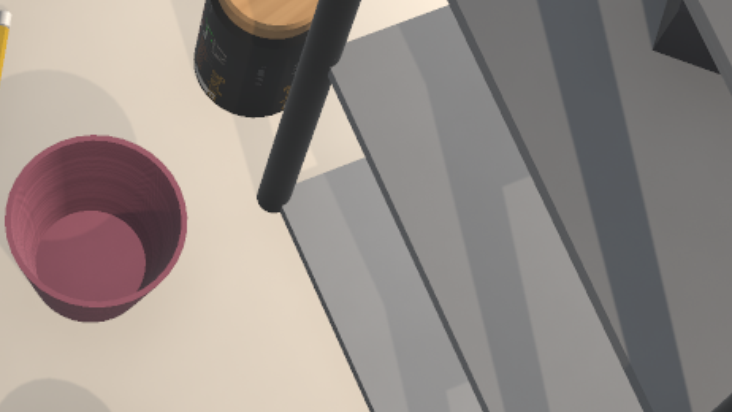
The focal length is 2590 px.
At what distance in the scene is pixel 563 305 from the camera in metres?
1.165

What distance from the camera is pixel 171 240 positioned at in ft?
4.301

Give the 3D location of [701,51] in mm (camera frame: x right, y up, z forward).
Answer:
(126, 58, 974)

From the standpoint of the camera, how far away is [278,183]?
1339 millimetres

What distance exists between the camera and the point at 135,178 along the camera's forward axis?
1.326m

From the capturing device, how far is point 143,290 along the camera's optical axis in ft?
4.207

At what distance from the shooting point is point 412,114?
3.882 ft

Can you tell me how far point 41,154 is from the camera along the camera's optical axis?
51.06 inches

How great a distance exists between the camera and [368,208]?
1.382 m

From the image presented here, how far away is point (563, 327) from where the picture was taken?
1.161 m
